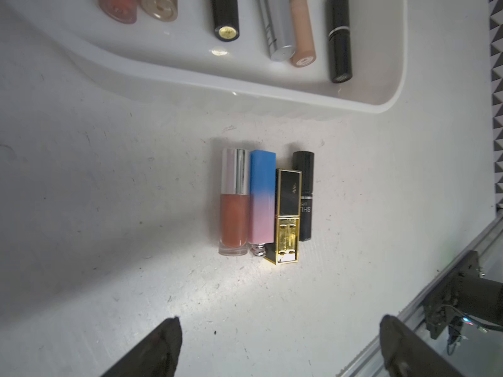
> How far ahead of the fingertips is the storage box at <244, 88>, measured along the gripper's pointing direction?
0.070 m.
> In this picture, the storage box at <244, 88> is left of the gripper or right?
Left.
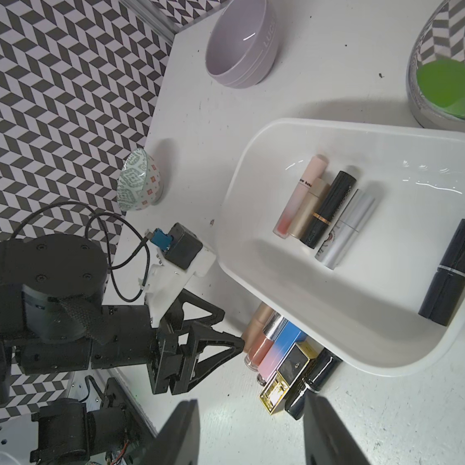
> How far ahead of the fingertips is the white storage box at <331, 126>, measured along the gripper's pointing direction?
0.210 m.
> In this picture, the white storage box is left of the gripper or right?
Right.
